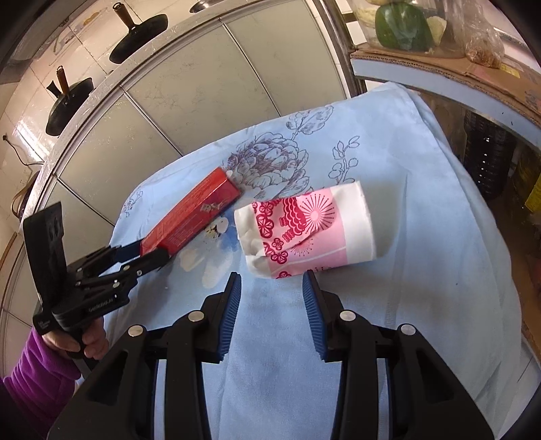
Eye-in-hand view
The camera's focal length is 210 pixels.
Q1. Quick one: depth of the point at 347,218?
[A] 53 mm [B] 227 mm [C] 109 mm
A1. [C]

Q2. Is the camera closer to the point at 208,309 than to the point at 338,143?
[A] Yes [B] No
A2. [A]

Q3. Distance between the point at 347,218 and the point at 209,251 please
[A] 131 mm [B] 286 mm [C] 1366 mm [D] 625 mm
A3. [A]

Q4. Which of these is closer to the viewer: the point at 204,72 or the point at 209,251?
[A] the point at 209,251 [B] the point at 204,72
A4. [A]

